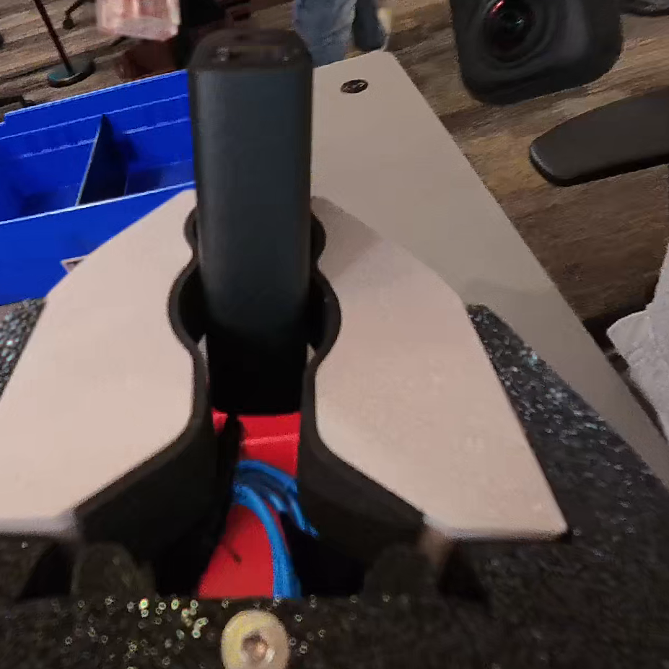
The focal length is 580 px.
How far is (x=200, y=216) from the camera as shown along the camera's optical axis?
0.083 m

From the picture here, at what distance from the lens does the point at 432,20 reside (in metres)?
2.321

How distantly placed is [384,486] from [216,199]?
0.043 meters

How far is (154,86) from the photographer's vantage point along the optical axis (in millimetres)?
562

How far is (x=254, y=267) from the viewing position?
87 mm

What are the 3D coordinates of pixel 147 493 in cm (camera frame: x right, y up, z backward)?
(-2.2, -1.8, -6.9)

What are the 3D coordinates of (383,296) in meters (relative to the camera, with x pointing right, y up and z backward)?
(0.007, 0.007, -0.098)

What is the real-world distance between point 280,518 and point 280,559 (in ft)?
0.082

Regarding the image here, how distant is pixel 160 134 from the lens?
601 mm

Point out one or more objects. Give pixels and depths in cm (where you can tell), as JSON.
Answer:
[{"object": "tall black box-shaped block", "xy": [248, 211], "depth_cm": 8.1}, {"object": "blue plastic bin", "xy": [37, 211]}, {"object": "pale grey table", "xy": [419, 151], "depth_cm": 58.0}]

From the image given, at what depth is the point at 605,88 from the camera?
1850 millimetres

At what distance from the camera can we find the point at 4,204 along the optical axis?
1.933ft

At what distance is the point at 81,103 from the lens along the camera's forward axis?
56.5 cm

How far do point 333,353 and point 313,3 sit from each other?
6.006ft
